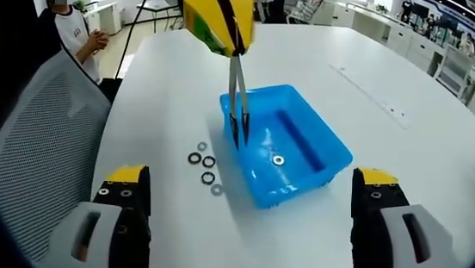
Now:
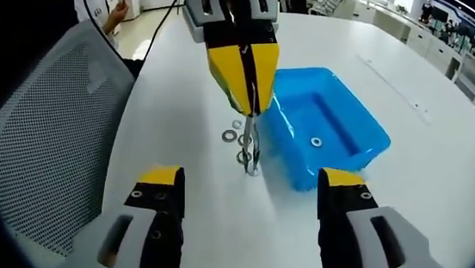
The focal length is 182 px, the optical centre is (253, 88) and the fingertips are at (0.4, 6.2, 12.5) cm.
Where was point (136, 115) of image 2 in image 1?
[112, 140]
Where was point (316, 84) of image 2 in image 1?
[280, 101]
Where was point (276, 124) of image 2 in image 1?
[239, 144]
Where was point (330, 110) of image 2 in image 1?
[294, 126]
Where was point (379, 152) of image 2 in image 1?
[343, 167]
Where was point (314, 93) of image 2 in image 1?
[279, 110]
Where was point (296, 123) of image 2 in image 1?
[259, 142]
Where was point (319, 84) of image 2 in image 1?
[284, 101]
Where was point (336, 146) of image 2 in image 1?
[299, 163]
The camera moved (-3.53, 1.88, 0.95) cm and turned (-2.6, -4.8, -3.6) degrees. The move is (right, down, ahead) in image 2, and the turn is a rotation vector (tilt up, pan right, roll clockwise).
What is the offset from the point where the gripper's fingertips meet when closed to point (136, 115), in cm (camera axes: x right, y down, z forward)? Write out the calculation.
Same point in image 1: (112, 140)
Lens distortion: too large to triangulate
Depth by eye ≈ 23.7 cm
Right of the camera ≈ -18.0 cm
Down from the camera ≈ 4.1 cm
From the fingertips = (right, down, depth) − fingertips = (-18.0, 4.1, 23.7) − (0.4, 6.2, 12.5) = (-18.4, -2.1, 11.2) cm
Would closing now pinch that exact spot? no
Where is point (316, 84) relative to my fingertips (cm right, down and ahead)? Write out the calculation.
Same point in image 1: (280, 101)
Lens distortion: too large to triangulate
Depth by eye ≈ 29.5 cm
Right of the camera ≈ 10.6 cm
Down from the camera ≈ -0.8 cm
From the fingertips = (right, down, depth) − fingertips = (10.6, -0.8, 29.5) − (0.4, 6.2, 12.5) = (10.2, -7.0, 17.0) cm
Would closing now pinch that exact spot? no
